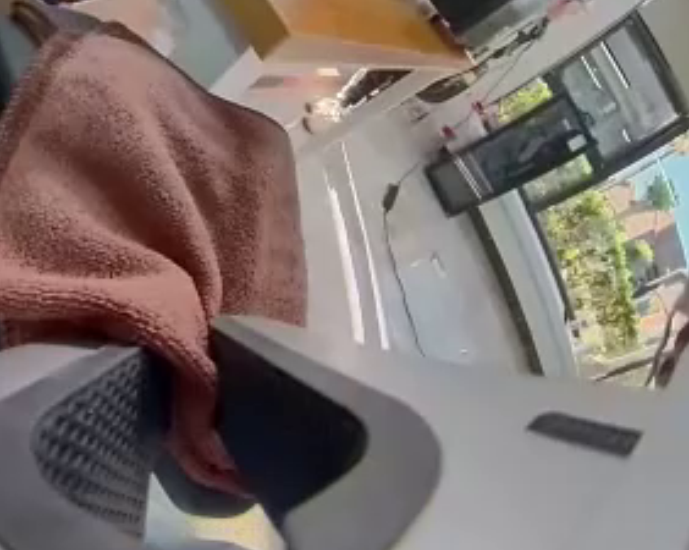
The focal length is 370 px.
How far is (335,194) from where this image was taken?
194.6 cm

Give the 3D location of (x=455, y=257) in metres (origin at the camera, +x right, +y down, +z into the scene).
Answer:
(0.801, -0.101, 2.896)

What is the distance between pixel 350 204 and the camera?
2020 millimetres

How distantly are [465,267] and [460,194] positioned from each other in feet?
1.756

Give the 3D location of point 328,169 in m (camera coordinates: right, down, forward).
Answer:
(-0.065, -0.542, 1.954)

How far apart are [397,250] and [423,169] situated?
948 mm

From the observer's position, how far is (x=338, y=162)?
2043 mm

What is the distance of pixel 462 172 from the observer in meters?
2.811

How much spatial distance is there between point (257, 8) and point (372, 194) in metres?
2.086

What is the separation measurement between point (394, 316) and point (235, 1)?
6.535ft

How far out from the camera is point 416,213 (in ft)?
8.463

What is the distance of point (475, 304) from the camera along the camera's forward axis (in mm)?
2965

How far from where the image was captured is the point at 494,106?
280.7 cm

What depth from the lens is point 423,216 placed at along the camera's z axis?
2662 mm

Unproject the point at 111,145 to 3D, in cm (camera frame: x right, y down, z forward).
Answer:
(-7.0, -3.7, 9.2)

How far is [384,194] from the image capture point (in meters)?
2.327
